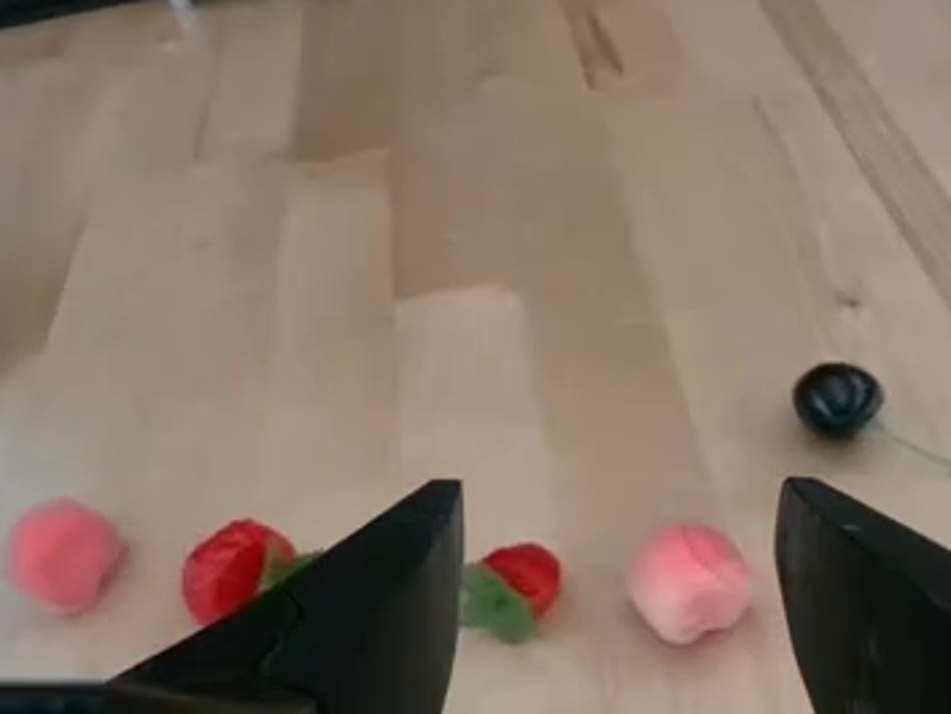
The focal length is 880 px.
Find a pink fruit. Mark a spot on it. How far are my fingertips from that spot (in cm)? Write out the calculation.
Where the fingertips would meet: pixel (627, 525), depth ≈ 11.0 cm
Pink fruit: pixel (693, 583), depth ≈ 21.5 cm
Forward = object depth − fingertip depth = 21.5 − 11.0 = 10.5 cm
Right of the fingertips ≈ 2.6 cm
Down from the fingertips ≈ 3.3 cm
Straight-line distance = √(forward² + right² + down²) = √(10.5² + 2.6² + 3.3²) = 11.3 cm
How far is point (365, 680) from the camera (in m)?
0.067
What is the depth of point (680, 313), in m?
0.307
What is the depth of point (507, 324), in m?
0.316
